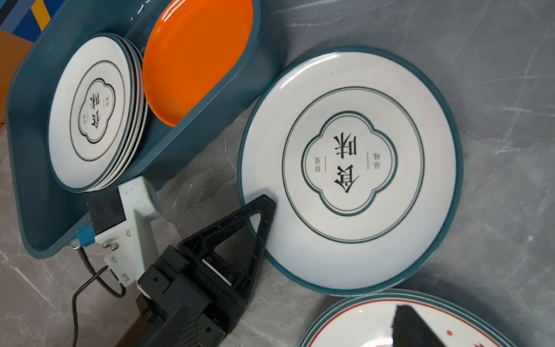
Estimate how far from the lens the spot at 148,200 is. 261 millimetres
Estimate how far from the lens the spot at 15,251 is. 512 millimetres
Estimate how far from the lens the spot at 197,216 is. 335 millimetres
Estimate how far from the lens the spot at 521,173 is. 197 millimetres
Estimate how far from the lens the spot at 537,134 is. 193 millimetres
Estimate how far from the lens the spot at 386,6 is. 249 millimetres
